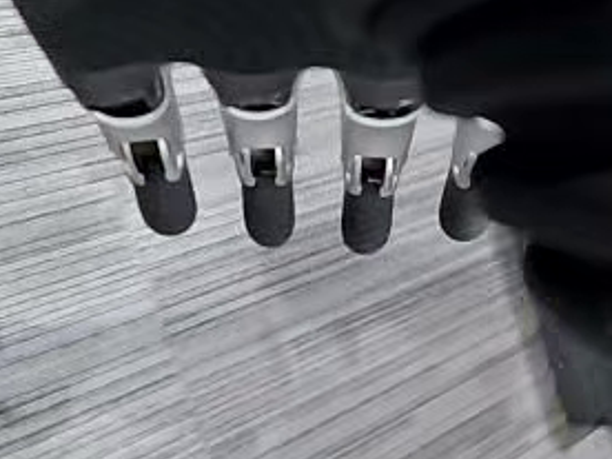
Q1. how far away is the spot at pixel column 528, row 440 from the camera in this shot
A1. 81.0 centimeters.

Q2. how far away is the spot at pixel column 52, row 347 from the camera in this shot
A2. 58.0 centimeters.

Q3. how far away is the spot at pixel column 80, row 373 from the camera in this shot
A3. 58.7 centimeters.

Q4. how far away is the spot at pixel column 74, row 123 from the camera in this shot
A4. 61.2 centimeters.

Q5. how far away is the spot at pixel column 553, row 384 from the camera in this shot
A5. 83.8 centimeters.

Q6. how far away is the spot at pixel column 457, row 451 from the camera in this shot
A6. 75.7 centimeters.

